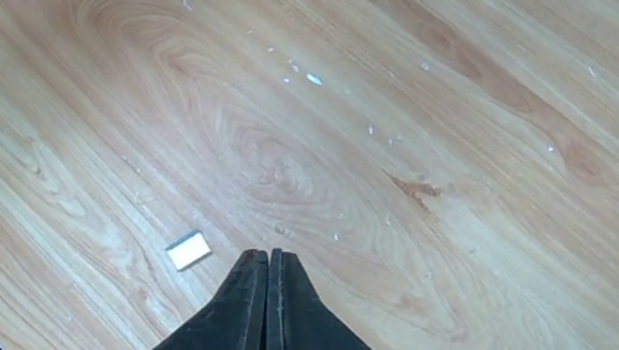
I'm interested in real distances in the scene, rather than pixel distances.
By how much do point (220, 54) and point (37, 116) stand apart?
0.10m

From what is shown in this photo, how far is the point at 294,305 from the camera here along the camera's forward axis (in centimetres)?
10.5

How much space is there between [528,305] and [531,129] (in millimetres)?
81

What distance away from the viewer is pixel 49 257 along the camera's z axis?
31.8cm

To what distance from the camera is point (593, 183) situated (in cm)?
29.3

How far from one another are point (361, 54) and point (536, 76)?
8.2 cm

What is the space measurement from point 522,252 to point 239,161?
14.0cm

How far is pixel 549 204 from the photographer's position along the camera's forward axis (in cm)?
29.4

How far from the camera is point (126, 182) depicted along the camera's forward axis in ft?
1.04

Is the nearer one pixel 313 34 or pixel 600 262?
pixel 600 262

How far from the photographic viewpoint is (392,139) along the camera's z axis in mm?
306

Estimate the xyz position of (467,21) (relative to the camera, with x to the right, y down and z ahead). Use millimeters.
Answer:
(75, -74, 310)

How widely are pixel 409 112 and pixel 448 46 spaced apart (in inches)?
1.45

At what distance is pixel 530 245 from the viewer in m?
0.29

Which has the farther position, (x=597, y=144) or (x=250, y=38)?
(x=250, y=38)

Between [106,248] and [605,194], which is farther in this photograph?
[106,248]

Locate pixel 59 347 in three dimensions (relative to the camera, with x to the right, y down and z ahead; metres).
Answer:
(-0.128, 0.089, 0.311)

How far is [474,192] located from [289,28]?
0.398 ft

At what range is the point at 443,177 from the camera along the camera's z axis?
0.30 metres

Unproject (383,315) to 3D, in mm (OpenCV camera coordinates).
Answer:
(34, 66, 296)

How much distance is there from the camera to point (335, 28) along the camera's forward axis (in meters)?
0.32
